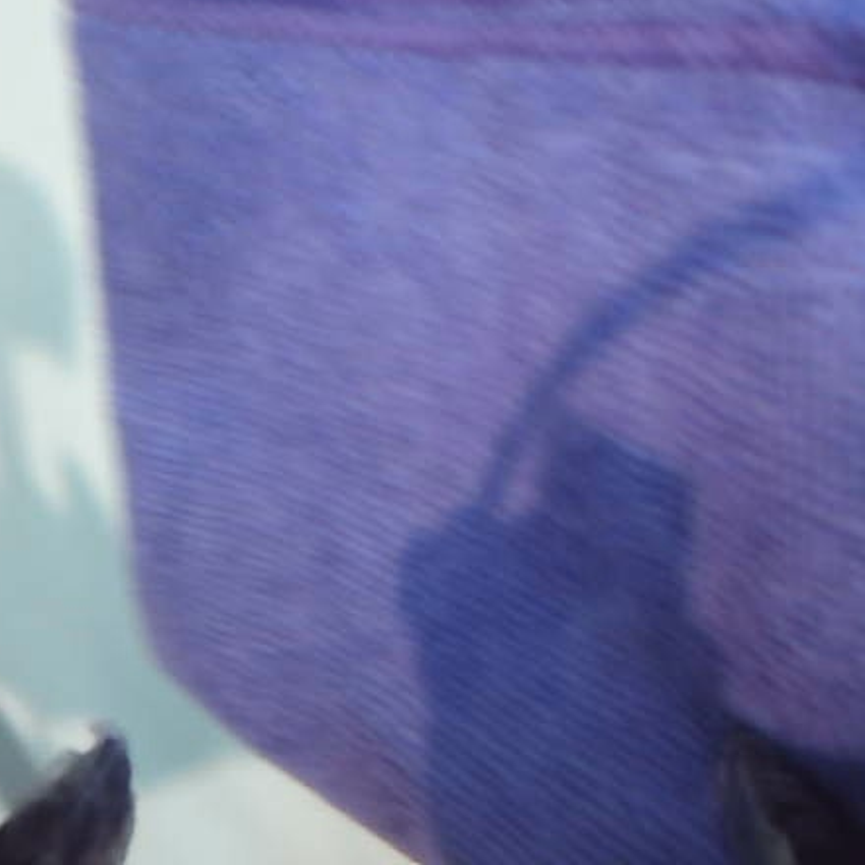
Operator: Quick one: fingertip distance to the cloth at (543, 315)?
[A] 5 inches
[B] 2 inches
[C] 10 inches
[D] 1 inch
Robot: [B] 2 inches
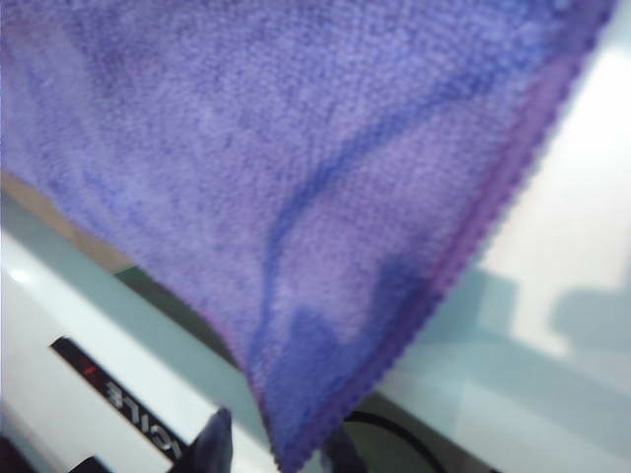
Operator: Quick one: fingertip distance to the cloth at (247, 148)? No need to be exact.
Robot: 2 inches.
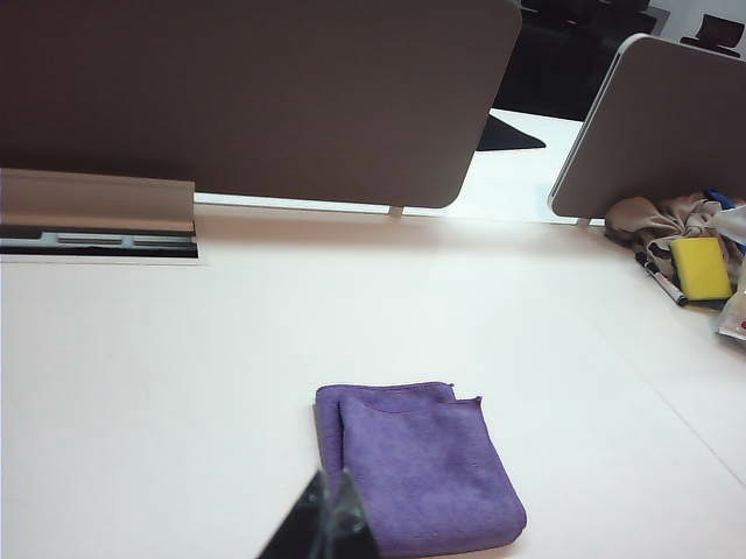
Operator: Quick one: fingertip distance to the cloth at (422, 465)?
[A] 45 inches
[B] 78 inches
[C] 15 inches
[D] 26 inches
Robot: [C] 15 inches
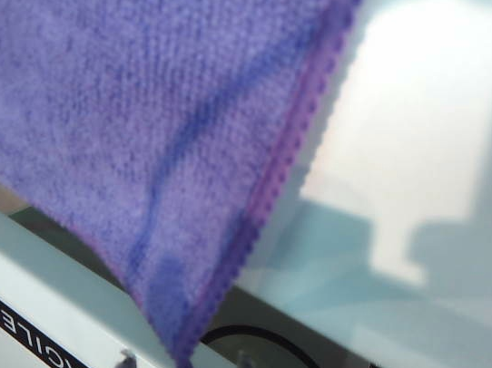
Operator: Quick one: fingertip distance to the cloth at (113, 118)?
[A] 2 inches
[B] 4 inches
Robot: [A] 2 inches
